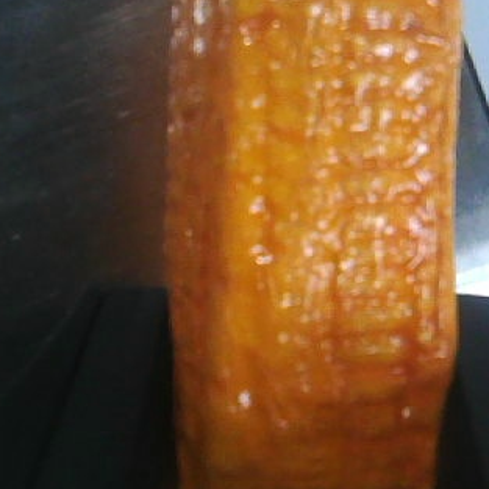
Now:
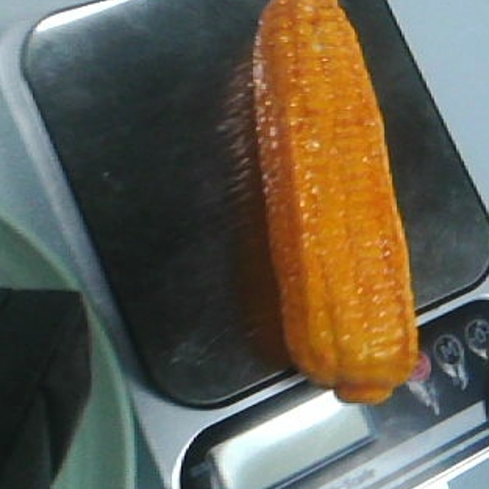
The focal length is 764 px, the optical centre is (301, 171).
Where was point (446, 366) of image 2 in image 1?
hidden
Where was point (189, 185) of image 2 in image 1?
[36, 188]
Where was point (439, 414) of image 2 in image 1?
out of view
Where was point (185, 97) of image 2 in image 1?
[39, 29]
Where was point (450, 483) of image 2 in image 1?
out of view
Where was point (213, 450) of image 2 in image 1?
out of view
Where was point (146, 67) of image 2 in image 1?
out of view
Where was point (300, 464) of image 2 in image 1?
out of view
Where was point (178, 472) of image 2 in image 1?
out of view
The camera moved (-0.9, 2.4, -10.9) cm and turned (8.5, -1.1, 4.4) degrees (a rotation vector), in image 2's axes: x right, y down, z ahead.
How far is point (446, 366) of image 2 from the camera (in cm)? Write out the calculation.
Match in image 1: hidden, so can't triangulate
Estimated depth ~ 27.7 cm
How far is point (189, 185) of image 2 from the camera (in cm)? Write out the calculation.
Match in image 1: (36, 188)
Lens distortion: small
Corrected for the turn = (36, 188) rotated by (-8.5, 1.1, -4.4) degrees = (55, 322)
Shift in y = 322 - 185 = 137 px
Pixels from centre = 322 - 171 = 151 px
Depth = (focal length * move down - pixels from centre * move ahead) / shift = (764 * 2.4 - 151 * (-10.9)) / 137 = (1833.6 - (-1645.9)) / 137 = 3479.5 / 137 = 25.4 cm
